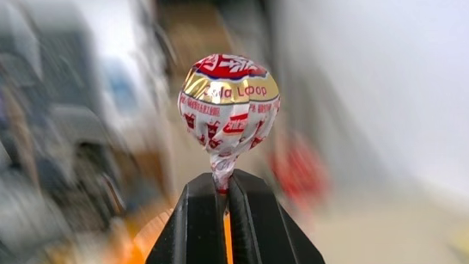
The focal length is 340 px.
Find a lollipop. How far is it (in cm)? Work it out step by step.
Position in the image: (228, 102)
Endpoints: (183, 84), (259, 143)
Size in pixels = sqrt((259 - 183)**2 + (143 - 84)**2) = 96 px
True size ~ 2.7 cm
Distance = focal length * true size / size in pixels = 340 * 2.7 / 96 = 9.6 cm
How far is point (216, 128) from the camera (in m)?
0.089
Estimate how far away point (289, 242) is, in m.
0.067
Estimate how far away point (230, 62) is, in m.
0.095
